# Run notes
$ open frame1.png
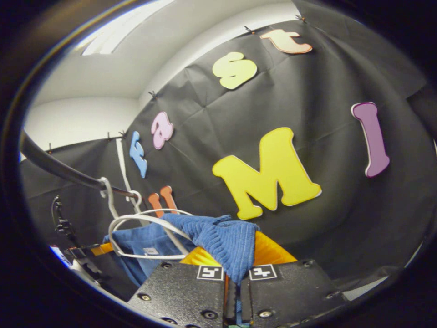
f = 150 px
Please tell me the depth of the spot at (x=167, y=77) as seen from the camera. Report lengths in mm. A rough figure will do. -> Roughly 1537 mm
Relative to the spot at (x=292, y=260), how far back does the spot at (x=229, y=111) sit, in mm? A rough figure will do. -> Roughly 515 mm
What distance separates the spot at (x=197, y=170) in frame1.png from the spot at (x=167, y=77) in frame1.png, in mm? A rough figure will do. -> Roughly 1703 mm
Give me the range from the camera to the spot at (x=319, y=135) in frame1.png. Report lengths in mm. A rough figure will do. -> Roughly 379 mm
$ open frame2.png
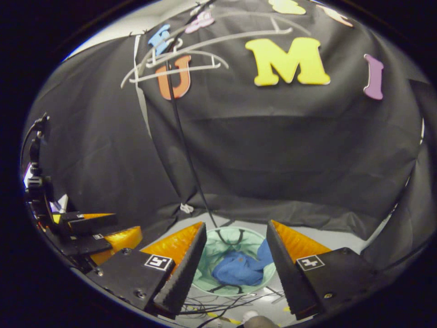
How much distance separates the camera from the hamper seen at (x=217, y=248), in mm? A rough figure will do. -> Roughly 506 mm
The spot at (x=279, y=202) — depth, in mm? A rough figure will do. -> Roughly 958 mm
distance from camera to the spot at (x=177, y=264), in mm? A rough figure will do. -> Roughly 71 mm
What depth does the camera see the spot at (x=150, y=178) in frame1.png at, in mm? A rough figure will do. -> Roughly 906 mm
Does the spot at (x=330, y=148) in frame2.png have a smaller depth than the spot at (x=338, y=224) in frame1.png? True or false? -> False
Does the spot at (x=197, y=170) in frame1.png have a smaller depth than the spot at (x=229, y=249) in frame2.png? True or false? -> False
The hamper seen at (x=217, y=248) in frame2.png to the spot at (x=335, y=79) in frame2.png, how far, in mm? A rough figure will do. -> Roughly 952 mm
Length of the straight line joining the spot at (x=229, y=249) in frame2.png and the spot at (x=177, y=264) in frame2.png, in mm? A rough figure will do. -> Roughly 566 mm
